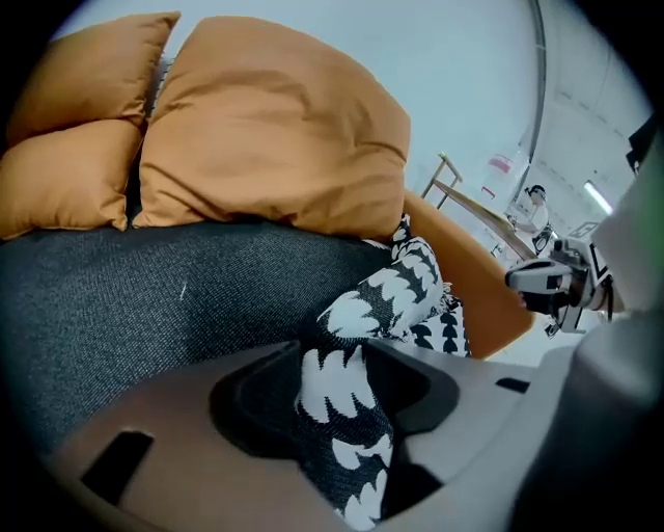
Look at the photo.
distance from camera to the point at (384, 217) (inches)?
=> 12.5 inches
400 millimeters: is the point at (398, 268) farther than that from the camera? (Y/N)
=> N
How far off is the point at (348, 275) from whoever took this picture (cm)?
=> 21.3 centimeters
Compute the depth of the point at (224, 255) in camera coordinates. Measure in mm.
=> 140 millimeters
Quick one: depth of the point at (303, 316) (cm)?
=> 14.3 centimeters
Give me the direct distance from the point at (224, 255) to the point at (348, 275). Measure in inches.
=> 5.9 inches
